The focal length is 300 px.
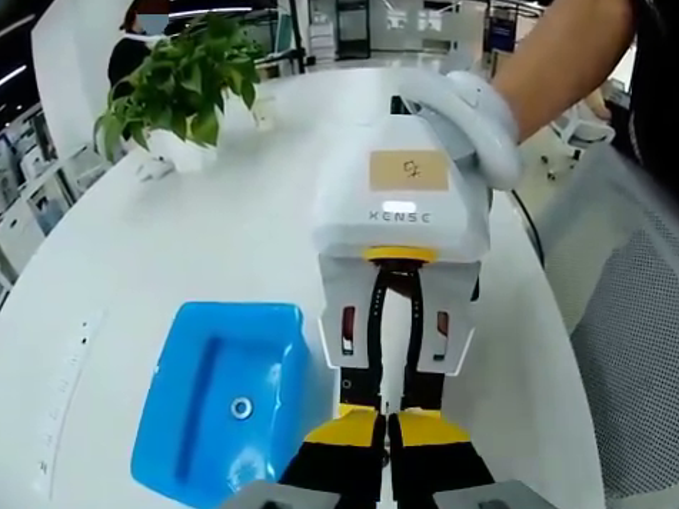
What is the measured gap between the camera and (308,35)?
4.81 m

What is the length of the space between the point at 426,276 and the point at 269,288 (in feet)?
0.71

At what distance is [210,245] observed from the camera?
39.7cm

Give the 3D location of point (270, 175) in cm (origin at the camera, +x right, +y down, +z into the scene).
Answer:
(-12.7, -14.4, 52.6)

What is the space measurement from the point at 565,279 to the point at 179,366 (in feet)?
1.42

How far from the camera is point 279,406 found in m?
0.18

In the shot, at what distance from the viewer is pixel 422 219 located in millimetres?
90

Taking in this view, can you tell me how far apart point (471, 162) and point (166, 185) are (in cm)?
67.0

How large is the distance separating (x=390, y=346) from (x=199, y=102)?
53.3 centimetres

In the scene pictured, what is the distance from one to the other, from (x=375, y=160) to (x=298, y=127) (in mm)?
686

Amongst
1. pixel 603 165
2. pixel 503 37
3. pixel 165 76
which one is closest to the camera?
pixel 603 165

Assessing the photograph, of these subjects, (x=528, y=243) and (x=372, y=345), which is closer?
(x=372, y=345)

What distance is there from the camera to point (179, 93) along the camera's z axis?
44.4cm

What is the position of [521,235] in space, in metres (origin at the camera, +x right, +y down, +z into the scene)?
(0.231, -0.028, 0.336)

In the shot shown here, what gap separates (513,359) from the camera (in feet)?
0.73

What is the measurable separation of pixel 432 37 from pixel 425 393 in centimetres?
611.1

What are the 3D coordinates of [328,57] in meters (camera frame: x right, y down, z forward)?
(-0.377, -4.034, 5.238)

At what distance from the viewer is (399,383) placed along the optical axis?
0.743 ft

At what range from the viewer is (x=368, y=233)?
0.10 meters

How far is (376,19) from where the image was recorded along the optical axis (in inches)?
172.82

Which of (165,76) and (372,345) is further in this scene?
(165,76)

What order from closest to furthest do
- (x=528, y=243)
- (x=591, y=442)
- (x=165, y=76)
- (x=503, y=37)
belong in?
1. (x=591, y=442)
2. (x=528, y=243)
3. (x=165, y=76)
4. (x=503, y=37)

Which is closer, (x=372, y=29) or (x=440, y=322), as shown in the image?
(x=440, y=322)
